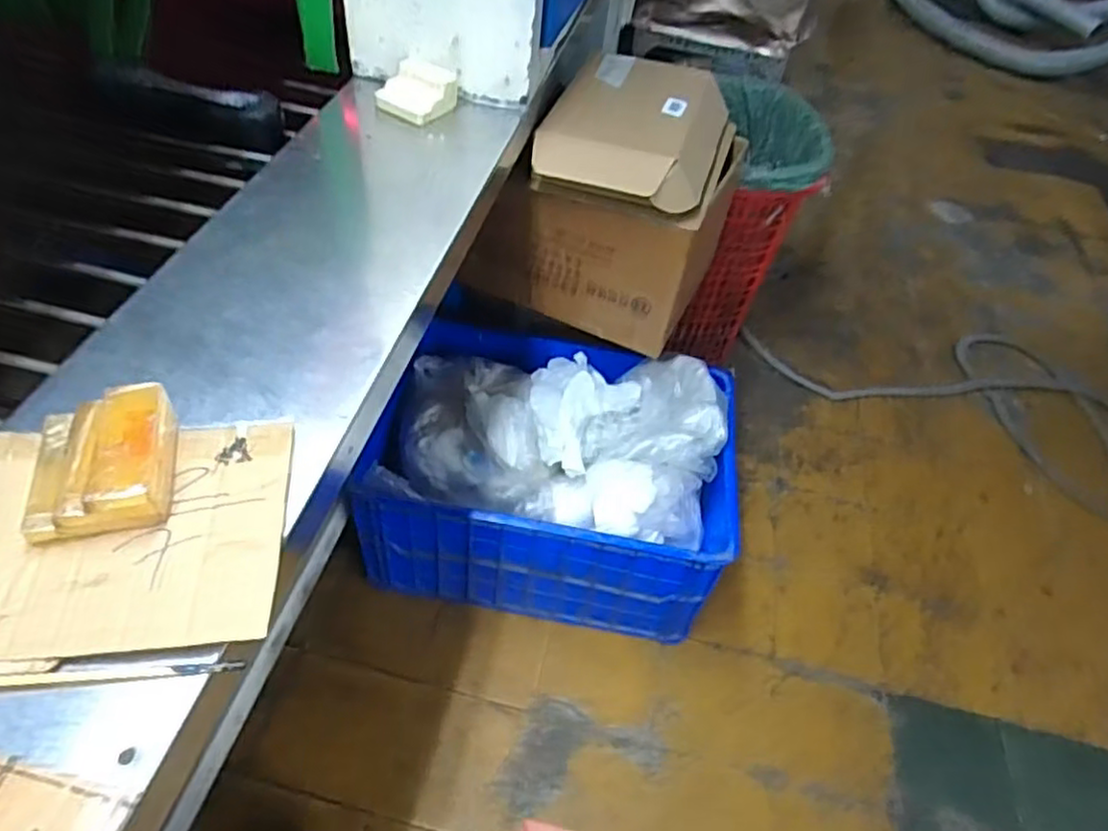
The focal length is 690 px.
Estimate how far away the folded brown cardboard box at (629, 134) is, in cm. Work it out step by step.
Opposite edges: (536, 130), (710, 177)
Actual span ≈ 27.0 cm
Span in pixels = √((710 - 536)² + (177 - 130)²) = 180 px
Distance = focal length · actual span / span in pixels = 690 · 27.0 / 180 = 103.5 cm
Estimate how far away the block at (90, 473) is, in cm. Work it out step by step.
Opposite edges: (115, 387), (115, 532)
Actual span ≈ 9.7 cm
Span in pixels = 532 - 387 = 145 px
Distance = focal length · actual span / span in pixels = 690 · 9.7 / 145 = 46.2 cm
